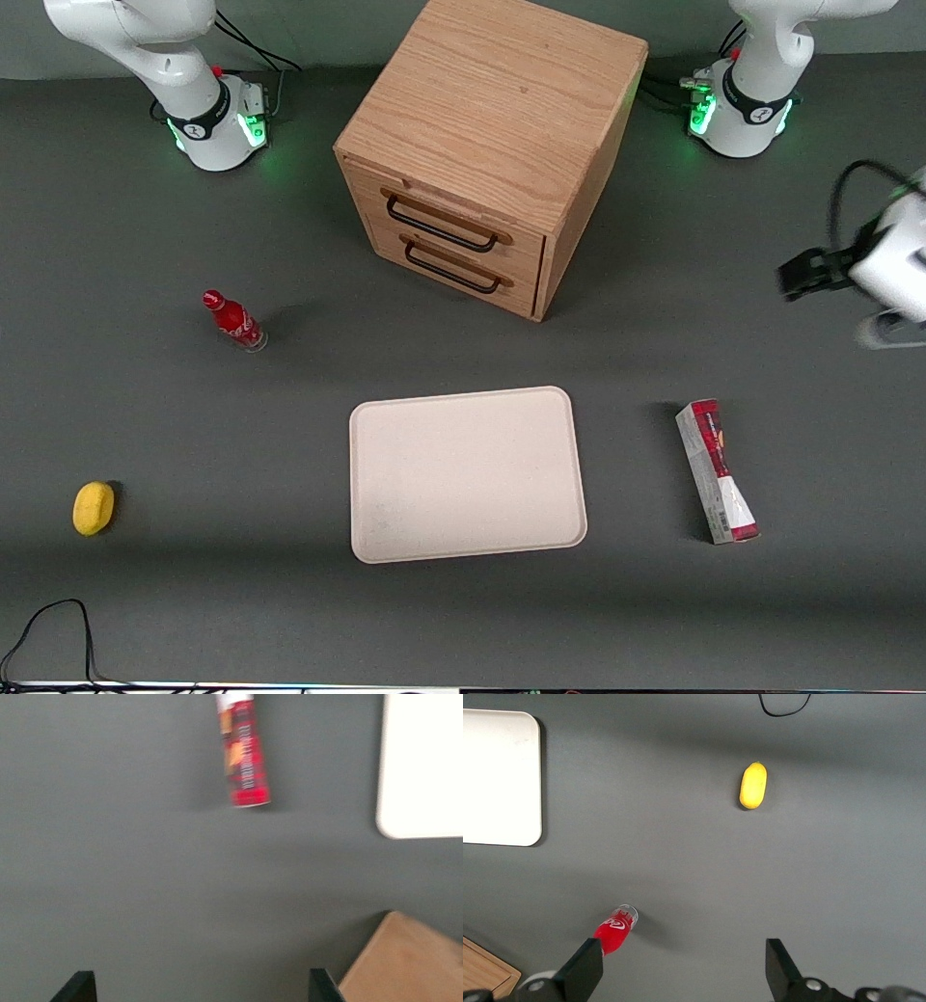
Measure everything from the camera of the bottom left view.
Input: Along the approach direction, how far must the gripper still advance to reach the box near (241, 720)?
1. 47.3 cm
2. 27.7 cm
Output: 2
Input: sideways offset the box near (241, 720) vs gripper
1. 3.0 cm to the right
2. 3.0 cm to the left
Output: 1
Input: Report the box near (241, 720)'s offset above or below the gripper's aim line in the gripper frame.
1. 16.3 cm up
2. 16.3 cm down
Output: 1
